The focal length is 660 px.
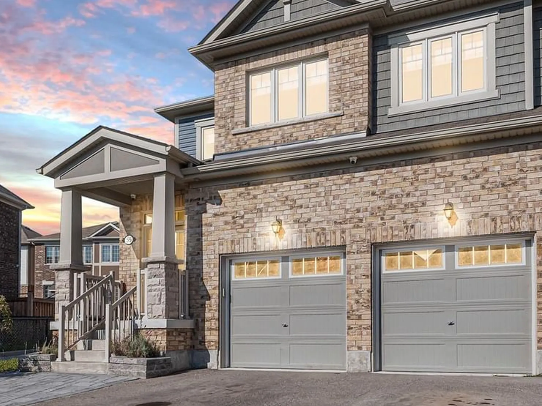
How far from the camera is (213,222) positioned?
15.0 metres

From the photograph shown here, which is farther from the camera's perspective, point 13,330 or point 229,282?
point 13,330

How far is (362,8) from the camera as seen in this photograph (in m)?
14.0

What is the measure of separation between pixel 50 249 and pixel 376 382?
44192 millimetres

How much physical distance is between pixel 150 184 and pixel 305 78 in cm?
446

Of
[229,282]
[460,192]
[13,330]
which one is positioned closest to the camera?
[460,192]

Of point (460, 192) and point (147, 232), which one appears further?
point (147, 232)

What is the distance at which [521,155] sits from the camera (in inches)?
472

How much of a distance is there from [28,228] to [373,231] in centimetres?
4562

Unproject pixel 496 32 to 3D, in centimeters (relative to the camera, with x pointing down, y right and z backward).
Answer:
(-354, 466, -1353)

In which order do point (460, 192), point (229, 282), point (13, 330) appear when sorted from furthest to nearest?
point (13, 330), point (229, 282), point (460, 192)

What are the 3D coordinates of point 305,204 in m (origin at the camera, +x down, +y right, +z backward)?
(0.02, 0.74, -13.95)

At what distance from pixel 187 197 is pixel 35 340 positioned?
36.2 feet

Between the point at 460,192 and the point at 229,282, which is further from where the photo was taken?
the point at 229,282

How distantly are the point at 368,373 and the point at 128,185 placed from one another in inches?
286

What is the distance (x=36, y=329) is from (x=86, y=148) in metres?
10.5

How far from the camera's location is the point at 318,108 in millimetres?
14860

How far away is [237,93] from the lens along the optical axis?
1588 centimetres

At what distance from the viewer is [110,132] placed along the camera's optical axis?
15.0 m

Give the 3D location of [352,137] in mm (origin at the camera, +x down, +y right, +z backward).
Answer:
(-1413, 1740, -14033)

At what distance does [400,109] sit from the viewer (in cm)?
1413

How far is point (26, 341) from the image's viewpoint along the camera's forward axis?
74.6 feet

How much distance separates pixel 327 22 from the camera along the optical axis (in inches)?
570
